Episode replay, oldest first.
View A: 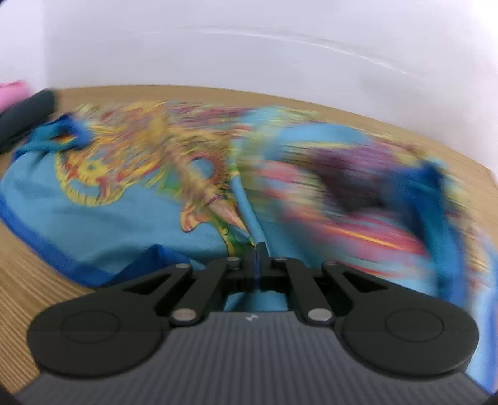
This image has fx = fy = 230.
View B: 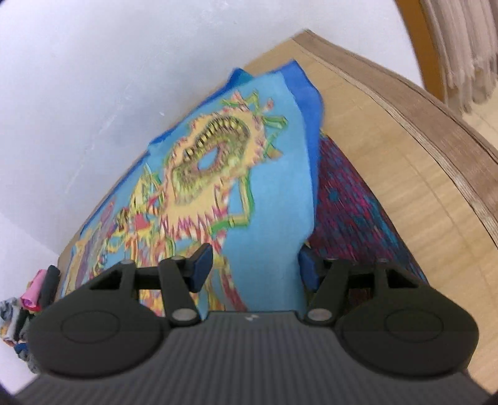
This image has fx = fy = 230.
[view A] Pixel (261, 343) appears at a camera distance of 5.1cm.
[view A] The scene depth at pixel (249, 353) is 4.8cm.
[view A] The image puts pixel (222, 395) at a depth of 3.6cm.
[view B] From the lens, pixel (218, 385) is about 3.9cm away.
